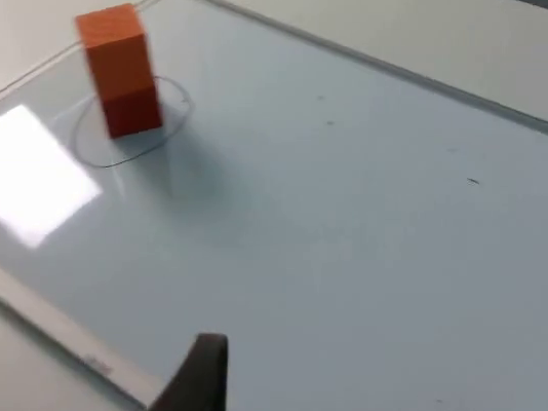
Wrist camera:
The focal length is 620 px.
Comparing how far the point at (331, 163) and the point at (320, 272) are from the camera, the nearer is the point at (320, 272).
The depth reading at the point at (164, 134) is 56.7 centimetres.
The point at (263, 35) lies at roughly 67.6 centimetres from the camera.
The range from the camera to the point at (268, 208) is 50.5 centimetres.
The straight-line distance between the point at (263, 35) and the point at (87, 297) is 35.9 centimetres.
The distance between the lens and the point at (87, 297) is 44.8 centimetres.
